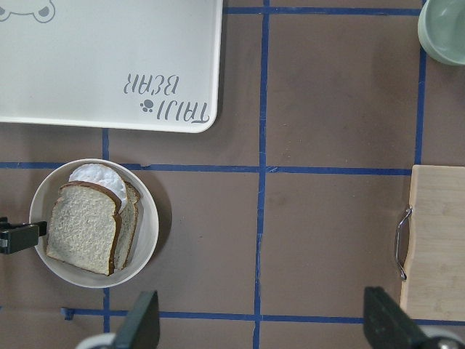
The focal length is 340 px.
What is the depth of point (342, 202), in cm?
51.7
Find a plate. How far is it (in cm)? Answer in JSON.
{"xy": [146, 236], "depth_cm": 52.1}
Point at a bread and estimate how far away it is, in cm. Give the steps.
Position in the image: (84, 228)
Edges: (50, 220), (119, 232)
Apparent span = √((119 − 50)² + (232 − 220)²) = 70 px
Real span ≈ 10.8 cm
Depth = focal length × real span ÷ apparent span = 340 × 10.8 ÷ 70 = 52.5 cm
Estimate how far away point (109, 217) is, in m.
0.48
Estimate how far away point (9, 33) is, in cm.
50.9
